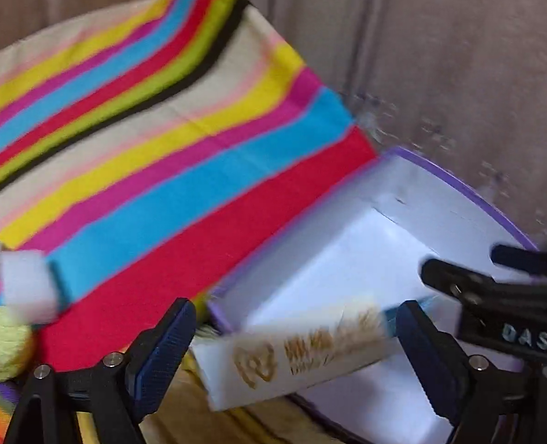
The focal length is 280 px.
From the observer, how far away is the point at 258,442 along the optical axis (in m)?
0.108

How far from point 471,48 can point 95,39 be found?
963 millimetres

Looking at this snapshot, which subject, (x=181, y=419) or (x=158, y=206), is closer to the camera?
(x=181, y=419)

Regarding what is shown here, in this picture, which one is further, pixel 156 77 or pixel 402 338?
pixel 156 77

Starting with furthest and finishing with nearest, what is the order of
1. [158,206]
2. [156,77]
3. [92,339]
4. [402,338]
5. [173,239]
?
[156,77] > [158,206] > [173,239] > [92,339] > [402,338]

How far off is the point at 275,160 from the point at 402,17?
761 mm

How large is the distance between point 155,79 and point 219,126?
0.633 feet

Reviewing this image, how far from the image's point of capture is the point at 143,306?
7.29 inches

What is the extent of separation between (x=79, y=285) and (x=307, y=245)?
0.721 ft

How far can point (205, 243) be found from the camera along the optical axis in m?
0.227

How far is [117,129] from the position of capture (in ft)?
1.103

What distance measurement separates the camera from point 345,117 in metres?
0.350

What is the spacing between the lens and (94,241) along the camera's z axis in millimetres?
219

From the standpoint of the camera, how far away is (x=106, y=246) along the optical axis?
21.6 cm

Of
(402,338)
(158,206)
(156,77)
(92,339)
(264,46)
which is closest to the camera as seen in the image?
(402,338)

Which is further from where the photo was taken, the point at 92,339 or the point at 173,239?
the point at 173,239

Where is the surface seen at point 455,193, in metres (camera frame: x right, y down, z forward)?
(0.233, -0.037, 0.311)

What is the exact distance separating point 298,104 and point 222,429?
37.4cm

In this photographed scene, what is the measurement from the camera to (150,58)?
1.415 ft

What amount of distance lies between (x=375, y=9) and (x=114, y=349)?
1.004m

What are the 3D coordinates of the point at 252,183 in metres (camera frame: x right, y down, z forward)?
(-0.021, -0.038, 0.278)

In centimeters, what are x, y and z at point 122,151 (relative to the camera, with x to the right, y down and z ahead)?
(-18.5, -8.5, 30.4)

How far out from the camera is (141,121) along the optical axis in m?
0.349
